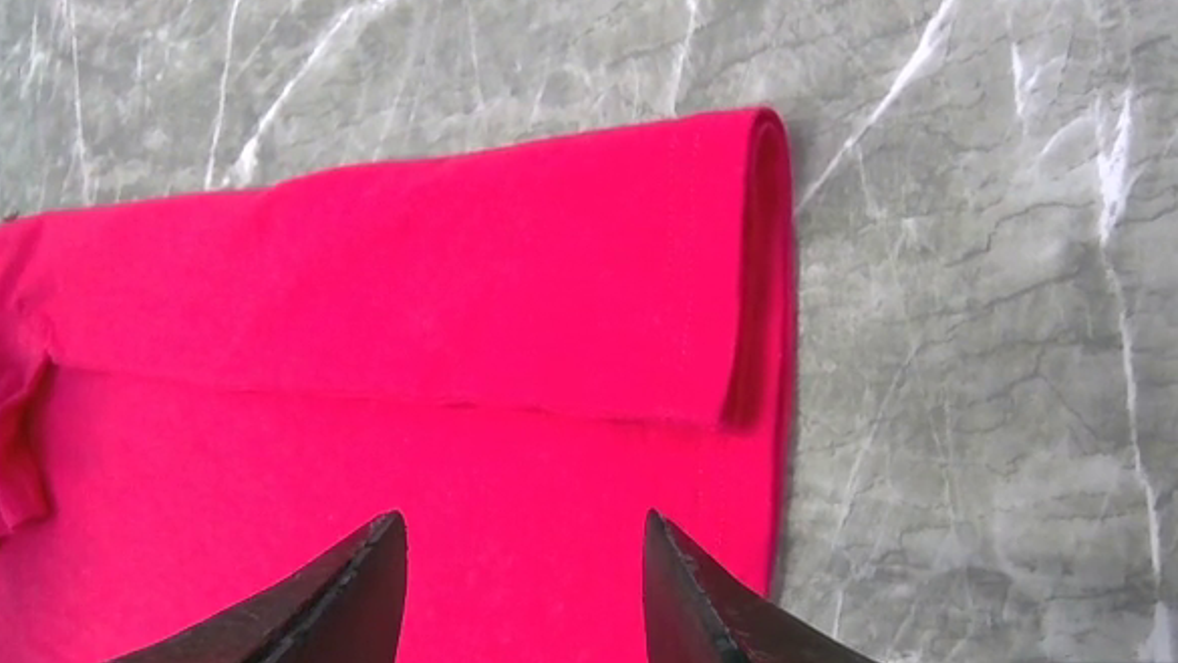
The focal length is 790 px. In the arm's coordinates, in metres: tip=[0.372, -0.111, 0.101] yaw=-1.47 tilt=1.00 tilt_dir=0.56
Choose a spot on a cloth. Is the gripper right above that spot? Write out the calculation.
Cloth: pixel (522, 349)
Spot straight below the gripper: (708, 499)
Gap right in the image ≈ -0.058 m
Gap up in the image ≈ 0.044 m
Image right, in the arm's axes = (cos(yaw), sin(yaw)) = (cos(-1.47), sin(-1.47)) = (0.101, -0.995)
Image up, in the arm's axes = (-sin(yaw), cos(yaw)) = (0.995, 0.101)
Move = gap right × image right + gap up × image up = -0.058 × (0.101, -0.995) + 0.044 × (0.995, 0.101) = (0.038, 0.062) m
Target = tip + move = (0.372, -0.111) + (0.038, 0.062) = (0.410, -0.049) m
Distance to move = √(0.038² + 0.062²) = 0.073 m
Lined up (within 0.02 m)? 0.073 ≥ 0.02, so no
